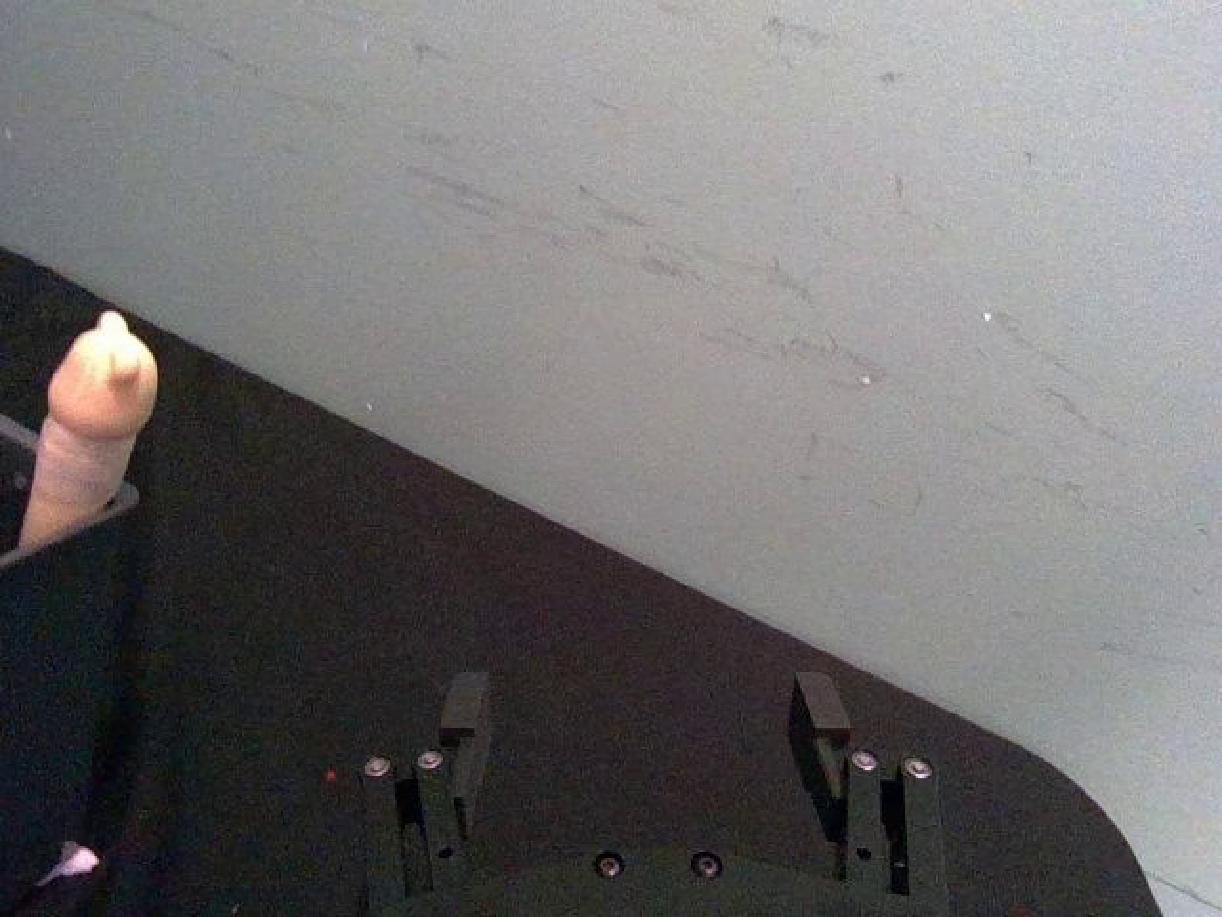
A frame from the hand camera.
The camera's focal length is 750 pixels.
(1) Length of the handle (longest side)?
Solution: about 4.6cm
